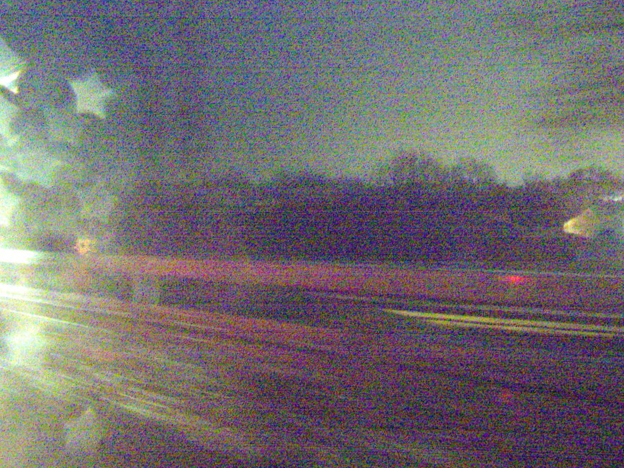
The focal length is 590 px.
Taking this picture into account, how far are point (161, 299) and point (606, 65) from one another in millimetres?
13316

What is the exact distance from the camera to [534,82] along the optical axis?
8219 mm

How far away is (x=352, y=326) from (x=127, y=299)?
24.4ft

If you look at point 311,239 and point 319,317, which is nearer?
point 319,317

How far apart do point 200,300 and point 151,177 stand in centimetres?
440

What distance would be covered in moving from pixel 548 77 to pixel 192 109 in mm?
13291

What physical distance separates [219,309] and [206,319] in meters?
1.57

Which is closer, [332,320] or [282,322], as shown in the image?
[282,322]

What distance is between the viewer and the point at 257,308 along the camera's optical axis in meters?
16.6

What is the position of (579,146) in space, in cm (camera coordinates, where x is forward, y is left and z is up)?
(791, -344, 111)

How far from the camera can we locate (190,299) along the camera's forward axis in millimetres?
17631

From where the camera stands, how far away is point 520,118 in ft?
32.6

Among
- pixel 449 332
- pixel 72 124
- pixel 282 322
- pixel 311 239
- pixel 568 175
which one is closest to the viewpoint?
pixel 72 124

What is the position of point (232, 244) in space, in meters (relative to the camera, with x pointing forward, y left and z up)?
(72.81, 10.05, -1.37)

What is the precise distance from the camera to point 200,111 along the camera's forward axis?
63.3 feet

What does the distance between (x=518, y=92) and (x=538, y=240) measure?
73926mm

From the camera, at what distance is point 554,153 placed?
968 cm

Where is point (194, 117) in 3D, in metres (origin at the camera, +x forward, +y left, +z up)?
(19.65, 4.02, 3.87)

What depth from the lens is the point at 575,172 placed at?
30.9ft

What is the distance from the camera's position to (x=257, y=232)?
2904 inches

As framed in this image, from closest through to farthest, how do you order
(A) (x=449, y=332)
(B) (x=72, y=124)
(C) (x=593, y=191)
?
(B) (x=72, y=124) → (C) (x=593, y=191) → (A) (x=449, y=332)

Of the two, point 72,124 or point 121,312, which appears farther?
point 121,312

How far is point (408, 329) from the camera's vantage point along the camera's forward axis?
16.7m
